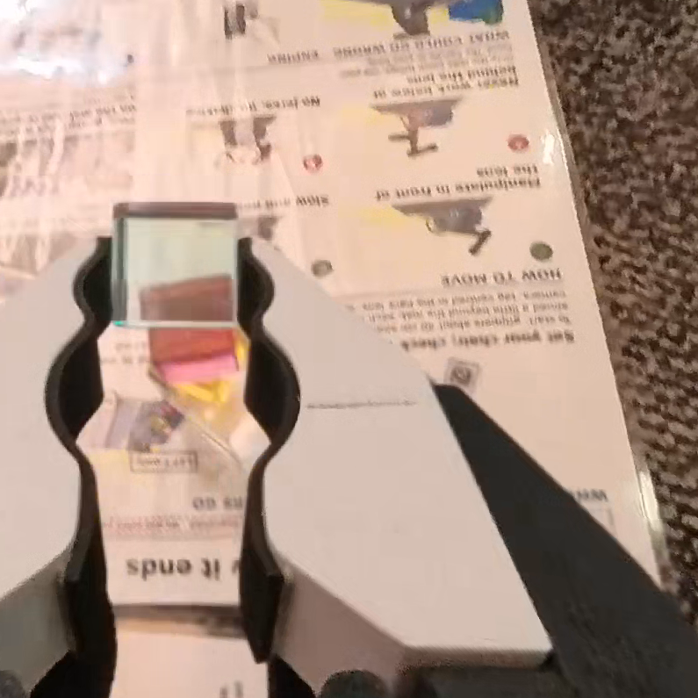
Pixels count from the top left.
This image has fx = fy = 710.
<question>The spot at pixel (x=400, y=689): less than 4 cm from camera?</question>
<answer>no</answer>
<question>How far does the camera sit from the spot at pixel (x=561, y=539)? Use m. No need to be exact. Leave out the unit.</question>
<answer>0.08</answer>
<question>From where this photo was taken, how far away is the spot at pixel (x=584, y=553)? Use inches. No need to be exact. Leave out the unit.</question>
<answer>3</answer>
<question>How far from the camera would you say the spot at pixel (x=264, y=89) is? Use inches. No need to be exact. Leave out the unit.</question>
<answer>13</answer>
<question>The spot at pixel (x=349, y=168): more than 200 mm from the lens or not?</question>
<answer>yes</answer>
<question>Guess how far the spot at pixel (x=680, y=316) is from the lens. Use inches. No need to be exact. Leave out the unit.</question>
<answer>12</answer>
